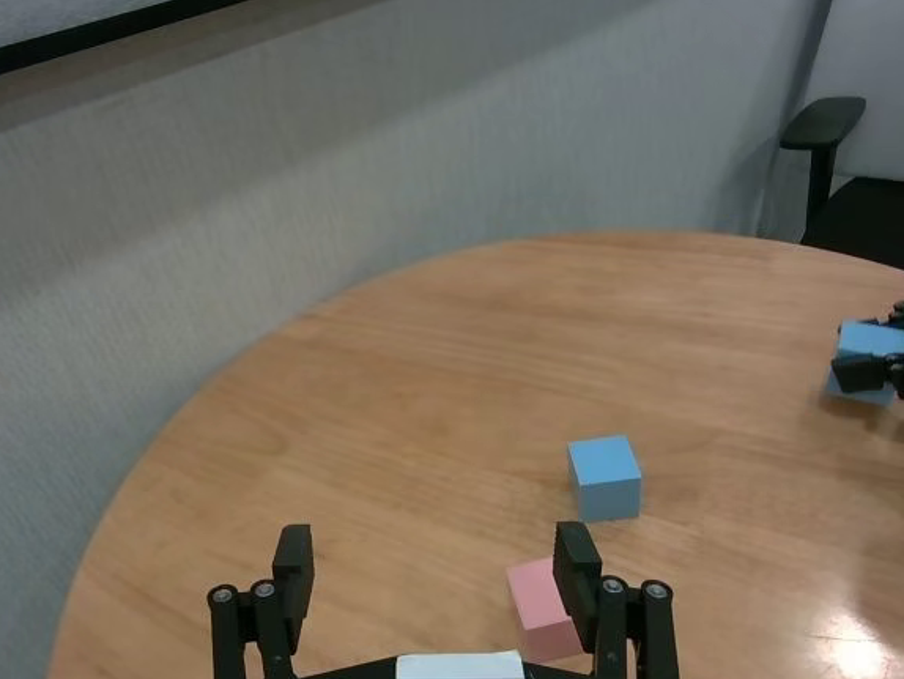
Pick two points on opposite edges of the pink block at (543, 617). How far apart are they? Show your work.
Physical size ≈ 4.1 cm
Opposite edges: (531, 560), (553, 659)
Apparent size = √((553 − 531)² + (659 − 560)²) = 101 px
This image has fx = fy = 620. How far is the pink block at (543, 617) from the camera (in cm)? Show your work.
Depth = focal length × physical size / apparent size = 620 × 4.1 / 101 = 25.2 cm
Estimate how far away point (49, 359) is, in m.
0.403
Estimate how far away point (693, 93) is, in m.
0.893
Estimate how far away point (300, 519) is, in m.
0.354
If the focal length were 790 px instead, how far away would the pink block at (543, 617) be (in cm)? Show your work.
Depth = focal length × physical size / apparent size = 790 × 4.1 / 101 = 32.1 cm
